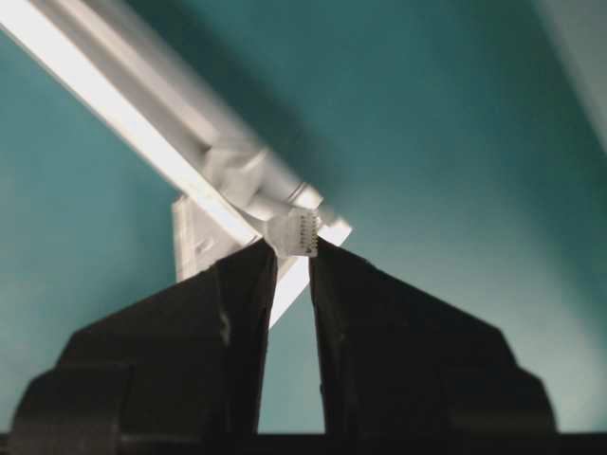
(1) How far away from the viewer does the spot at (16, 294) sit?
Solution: 0.239 m
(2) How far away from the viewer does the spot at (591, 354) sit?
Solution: 0.359 m
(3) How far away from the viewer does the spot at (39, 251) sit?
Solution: 0.239 m
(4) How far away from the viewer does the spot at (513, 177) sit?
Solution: 0.315 m
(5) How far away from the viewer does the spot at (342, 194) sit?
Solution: 0.283 m
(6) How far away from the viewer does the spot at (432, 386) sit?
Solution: 0.075 m
